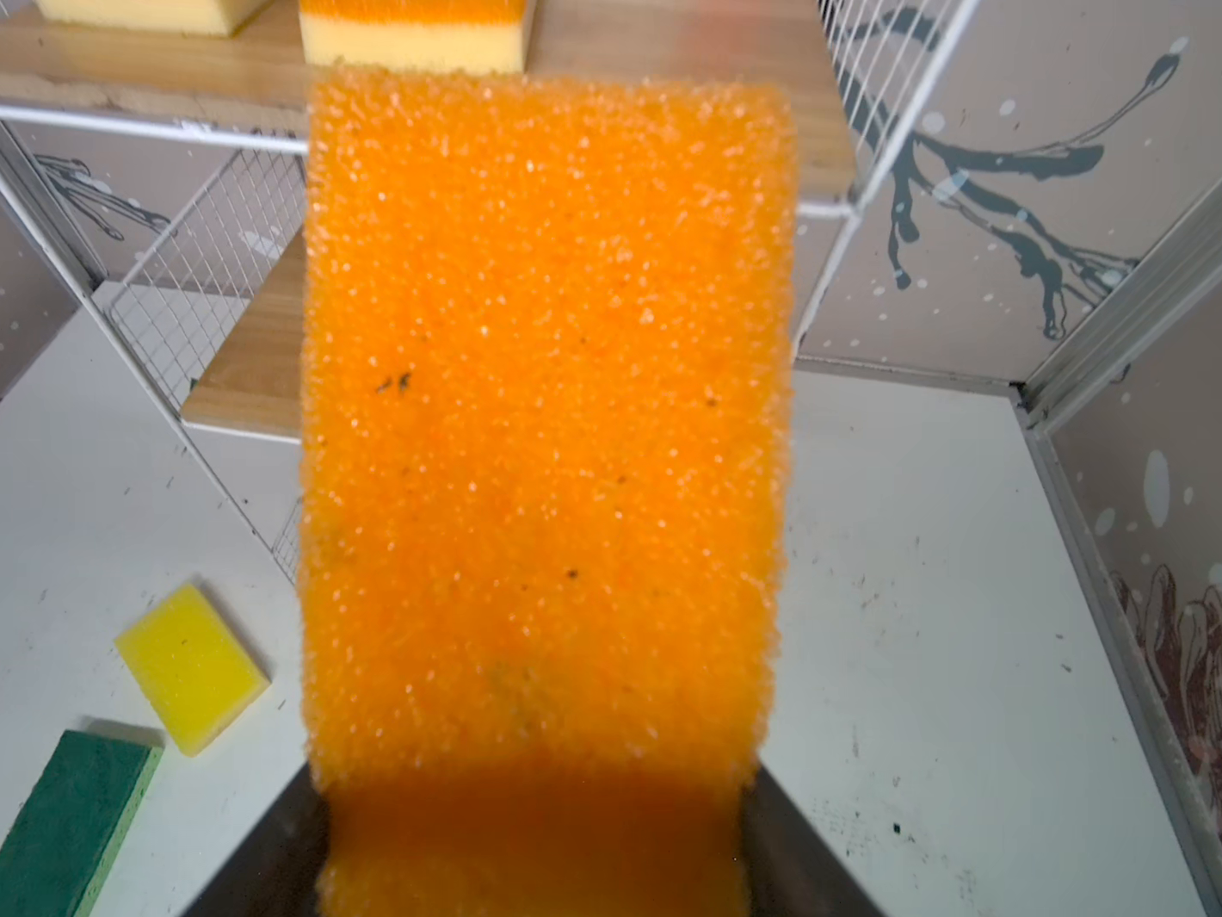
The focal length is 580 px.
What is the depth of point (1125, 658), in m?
0.52
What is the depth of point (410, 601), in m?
0.08
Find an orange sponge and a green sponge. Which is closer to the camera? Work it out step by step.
Orange sponge: at (545, 362), depth ≈ 7.7 cm
Green sponge: at (57, 853), depth ≈ 39.5 cm
Comparison: 7.7 < 39.5
Closer: orange sponge
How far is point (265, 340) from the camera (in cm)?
35.8
